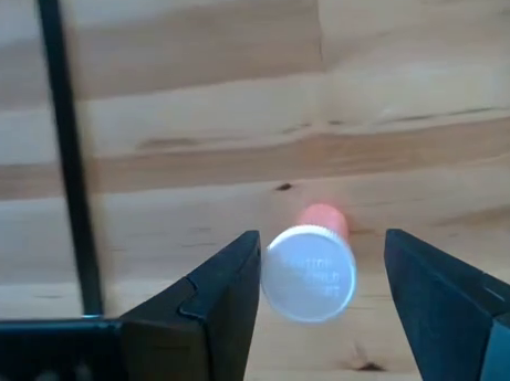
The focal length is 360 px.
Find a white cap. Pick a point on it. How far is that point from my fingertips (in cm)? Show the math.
Where the fingertips would meet: at (329, 244), depth ~ 10.9 cm
White cap: at (308, 270), depth ~ 10.2 cm
Forward = object depth - fingertip depth = 10.2 - 10.9 = -0.7 cm
Right of the fingertips ~ -0.7 cm
Down from the fingertips ~ 0.6 cm
Distance = sqrt(forward**2 + right**2 + down**2) = sqrt((-0.7)**2 + (-0.7)**2 + 0.6**2) = 1.2 cm
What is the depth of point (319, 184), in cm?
16.7
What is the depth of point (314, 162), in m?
0.166
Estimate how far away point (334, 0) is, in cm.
15.2
